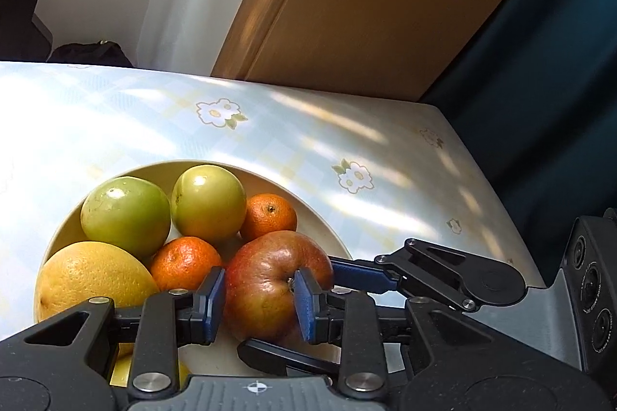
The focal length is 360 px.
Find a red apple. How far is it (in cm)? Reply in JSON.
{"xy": [258, 276], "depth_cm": 17.1}
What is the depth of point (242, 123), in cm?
31.6
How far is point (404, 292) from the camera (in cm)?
19.4
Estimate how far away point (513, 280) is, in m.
0.170
